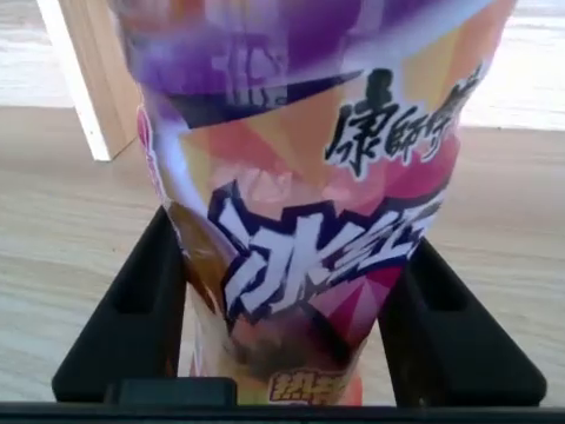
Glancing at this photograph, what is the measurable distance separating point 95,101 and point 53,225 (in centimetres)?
10.2

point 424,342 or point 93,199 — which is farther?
point 93,199

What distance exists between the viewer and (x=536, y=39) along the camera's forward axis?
0.856 ft

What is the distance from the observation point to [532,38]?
0.855 ft

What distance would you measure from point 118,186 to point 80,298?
10.0 cm

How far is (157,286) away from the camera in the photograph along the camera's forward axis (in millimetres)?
85

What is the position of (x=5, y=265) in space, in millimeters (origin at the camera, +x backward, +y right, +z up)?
(-213, -165, -32)

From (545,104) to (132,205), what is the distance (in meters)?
0.297

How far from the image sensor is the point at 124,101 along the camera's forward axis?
31.5cm

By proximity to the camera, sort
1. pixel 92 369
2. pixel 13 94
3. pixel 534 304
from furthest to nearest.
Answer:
1. pixel 13 94
2. pixel 534 304
3. pixel 92 369

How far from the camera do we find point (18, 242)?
0.228 metres

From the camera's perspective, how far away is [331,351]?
0.300 ft

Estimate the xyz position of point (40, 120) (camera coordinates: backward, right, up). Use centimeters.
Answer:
(-37.6, -25.1, 9.5)

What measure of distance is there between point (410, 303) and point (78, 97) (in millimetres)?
278

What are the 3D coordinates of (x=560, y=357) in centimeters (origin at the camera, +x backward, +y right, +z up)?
(-16.5, 11.2, -5.9)

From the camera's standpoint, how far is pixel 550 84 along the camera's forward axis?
0.277m

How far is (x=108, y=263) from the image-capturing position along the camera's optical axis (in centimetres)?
21.1

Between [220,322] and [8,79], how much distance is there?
459mm

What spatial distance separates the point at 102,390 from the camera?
62mm

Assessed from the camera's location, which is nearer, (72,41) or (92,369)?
(92,369)

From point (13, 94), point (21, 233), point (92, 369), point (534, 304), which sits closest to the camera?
point (92, 369)

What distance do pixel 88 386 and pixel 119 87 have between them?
0.973ft

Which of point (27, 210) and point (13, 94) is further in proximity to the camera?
point (13, 94)
